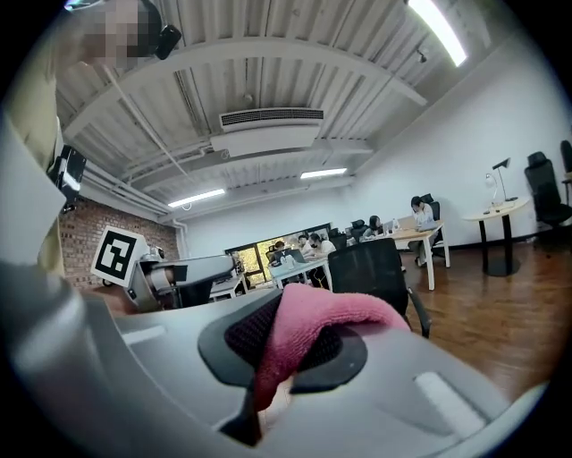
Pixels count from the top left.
> Between the point at x=314, y=238 and the point at x=363, y=231, which is nearer the lens? Answer in JSON.
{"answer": "point at x=314, y=238"}
> Between the point at x=261, y=158 and the point at x=362, y=139, which is nearer the lens? Answer in JSON.
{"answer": "point at x=261, y=158"}
> Between the point at x=387, y=209 and the point at x=378, y=220, which is nearer the lens? Answer in JSON.
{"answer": "point at x=378, y=220"}
> What's the depth to the point at x=364, y=171, in feet? Answer in JSON.
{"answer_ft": 10.7}
